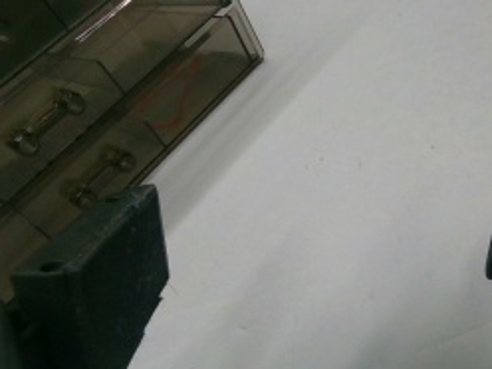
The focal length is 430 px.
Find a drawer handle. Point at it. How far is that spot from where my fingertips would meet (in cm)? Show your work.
Where the fingertips would meet: pixel (325, 219), depth ≈ 10.8 cm
Drawer handle: pixel (70, 104), depth ≈ 18.2 cm
Ahead = object depth − fingertip depth = 18.2 − 10.8 = 7.4 cm
Right of the fingertips ≈ -10.5 cm
Down from the fingertips ≈ -5.3 cm
Distance = √(ahead² + right² + down²) = √(7.4² + (-10.5)² + (-5.3)²) = 13.9 cm
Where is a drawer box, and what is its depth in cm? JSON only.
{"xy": [44, 112], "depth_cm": 17.9}
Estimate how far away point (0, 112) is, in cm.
16.9
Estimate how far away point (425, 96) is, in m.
0.184
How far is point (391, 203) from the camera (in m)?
0.157
